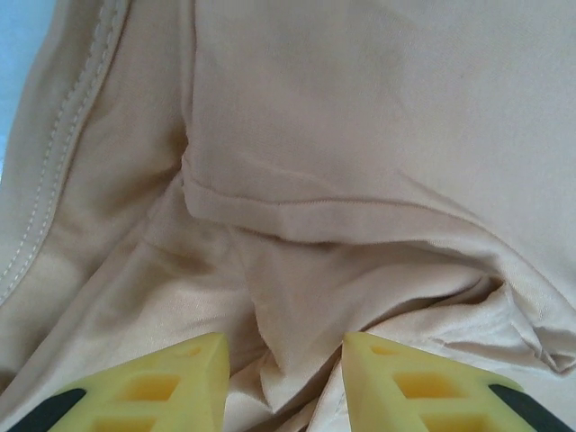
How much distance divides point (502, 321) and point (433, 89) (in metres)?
0.097

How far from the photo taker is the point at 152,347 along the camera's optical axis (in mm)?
108

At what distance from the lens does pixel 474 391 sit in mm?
61

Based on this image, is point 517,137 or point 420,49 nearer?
point 420,49

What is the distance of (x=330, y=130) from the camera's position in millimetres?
100

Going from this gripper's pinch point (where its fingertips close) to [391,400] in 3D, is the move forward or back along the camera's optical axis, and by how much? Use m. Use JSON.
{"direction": "back", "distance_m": 0.034}

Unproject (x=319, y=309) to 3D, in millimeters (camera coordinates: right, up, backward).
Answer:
(12, -30, -114)

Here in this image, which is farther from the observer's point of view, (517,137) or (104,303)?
(517,137)

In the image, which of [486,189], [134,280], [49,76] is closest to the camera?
[49,76]

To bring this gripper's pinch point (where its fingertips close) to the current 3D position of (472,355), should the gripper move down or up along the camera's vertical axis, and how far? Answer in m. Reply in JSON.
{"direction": "down", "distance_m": 0.020}

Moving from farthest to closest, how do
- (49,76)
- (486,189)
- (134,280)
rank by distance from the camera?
(486,189) → (134,280) → (49,76)

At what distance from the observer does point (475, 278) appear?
13.3 centimetres

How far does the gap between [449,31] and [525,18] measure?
24 mm

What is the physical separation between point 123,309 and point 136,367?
35 millimetres

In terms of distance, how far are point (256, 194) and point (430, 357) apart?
2.32 inches

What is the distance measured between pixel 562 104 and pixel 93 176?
149mm

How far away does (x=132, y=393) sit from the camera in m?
0.069

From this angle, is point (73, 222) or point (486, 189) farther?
point (486, 189)

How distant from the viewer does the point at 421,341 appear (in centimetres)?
12.3

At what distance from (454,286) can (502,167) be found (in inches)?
1.80

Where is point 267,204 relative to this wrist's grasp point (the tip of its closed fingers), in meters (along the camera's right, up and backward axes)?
(-0.005, 0.039, -0.009)

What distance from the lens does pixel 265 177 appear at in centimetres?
9.9

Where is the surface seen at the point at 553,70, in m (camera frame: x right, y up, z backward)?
(0.086, 0.046, -0.110)

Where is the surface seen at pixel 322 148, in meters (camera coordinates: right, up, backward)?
(0.011, 0.020, -0.101)

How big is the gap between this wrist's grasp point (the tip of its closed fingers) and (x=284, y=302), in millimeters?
20

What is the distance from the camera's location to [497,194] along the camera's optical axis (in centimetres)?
12.9

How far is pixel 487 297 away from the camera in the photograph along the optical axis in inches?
5.44
